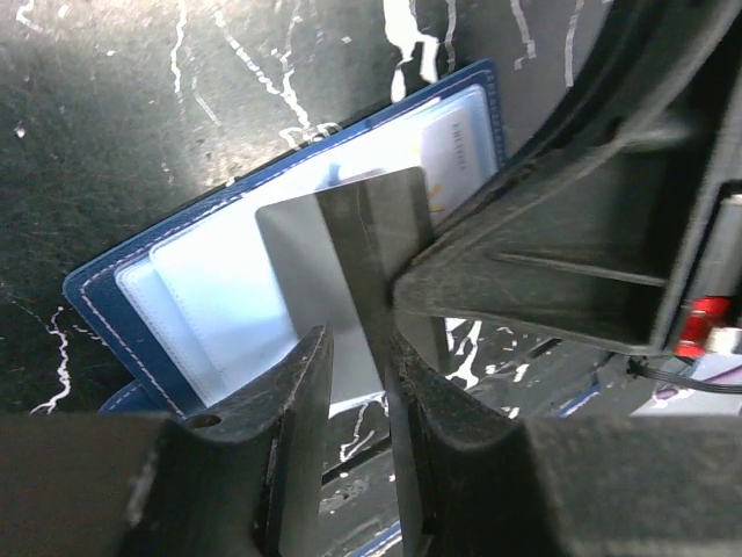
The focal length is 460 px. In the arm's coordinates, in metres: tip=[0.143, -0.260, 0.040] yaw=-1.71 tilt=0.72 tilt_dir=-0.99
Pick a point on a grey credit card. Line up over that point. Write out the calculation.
Grey credit card: pixel (336, 244)
Going straight down, the gripper lands at: (331, 317)
Error right in the picture: about 0.002 m
Error up in the picture: about 0.029 m
Picture right, in the arm's axes = (cos(yaw), sin(yaw)) = (cos(-1.71), sin(-1.71)) = (-0.139, -0.990)
Picture up, in the arm's axes = (-sin(yaw), cos(yaw)) = (0.990, -0.139)
Move = error right * picture right + error up * picture up = 0.002 * (-0.139, -0.990) + 0.029 * (0.990, -0.139) = (0.028, -0.006) m
Goal = tip + move = (0.143, -0.260) + (0.028, -0.006) = (0.171, -0.266) m
Distance to move = sqrt(0.028^2 + (-0.006)^2) = 0.029 m
Lined up already (within 0.02 m)? 0.029 >= 0.02, so no
